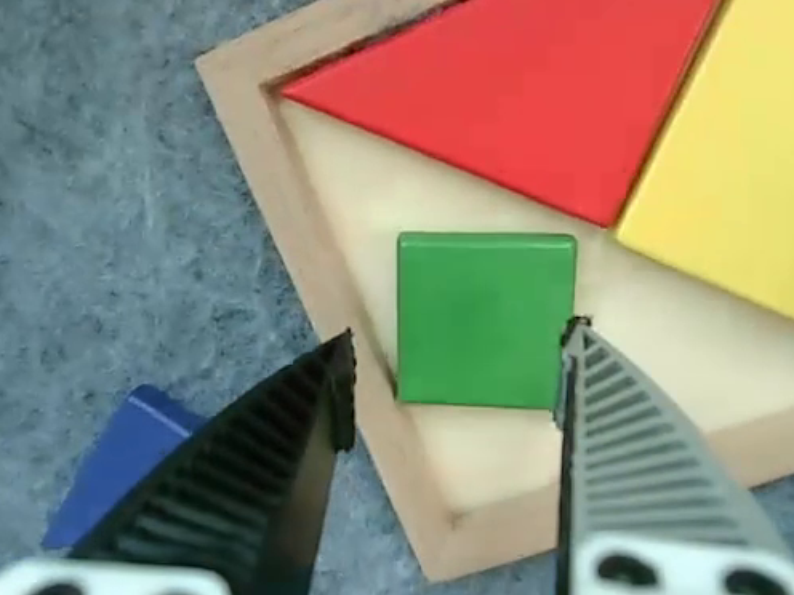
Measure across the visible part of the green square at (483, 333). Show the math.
Actual span ≈ 3.6 cm
Opposite edges: (481, 404), (488, 233)
Span in the image = √((488 - 481)² + (404 - 233)²) = 171 px
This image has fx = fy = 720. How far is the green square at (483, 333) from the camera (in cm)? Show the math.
Depth = focal length × actual span / span in the image = 720 × 3.6 / 171 = 15.2 cm
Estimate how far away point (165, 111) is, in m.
0.152
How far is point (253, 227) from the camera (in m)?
0.155
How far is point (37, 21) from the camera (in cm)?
15.1
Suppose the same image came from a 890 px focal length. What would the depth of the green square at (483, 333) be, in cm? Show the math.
Depth = focal length × actual span / span in the image = 890 × 3.6 / 171 = 18.7 cm
